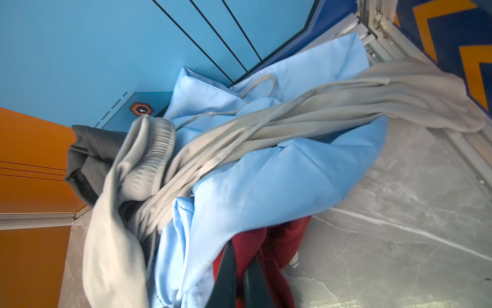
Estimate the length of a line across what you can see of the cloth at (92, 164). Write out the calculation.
Actual span ≈ 10.2 cm
Edges: (85, 203), (99, 129)
Span in the image = √((99 − 85)² + (203 − 129)²) = 75 px
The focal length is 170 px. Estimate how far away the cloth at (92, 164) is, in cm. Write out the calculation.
Distance from the camera = focal length × actual span / span in the image = 170 × 10.2 / 75 = 23.1 cm
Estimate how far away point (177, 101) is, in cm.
33.0
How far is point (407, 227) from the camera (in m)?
0.192
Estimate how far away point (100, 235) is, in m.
0.188
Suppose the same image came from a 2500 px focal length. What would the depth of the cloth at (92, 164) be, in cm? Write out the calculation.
Distance from the camera = focal length × actual span / span in the image = 2500 × 10.2 / 75 = 340.0 cm
